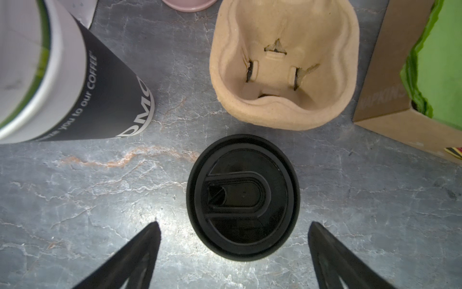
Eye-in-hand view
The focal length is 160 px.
Seen from the camera, to align the gripper with the tan moulded-pulp cup carrier, should I move the gripper right or left?
Answer: Right
If the photo were flipped upside down, which of the tan moulded-pulp cup carrier or the black round lid would end up nearer the bottom edge?
Answer: The tan moulded-pulp cup carrier
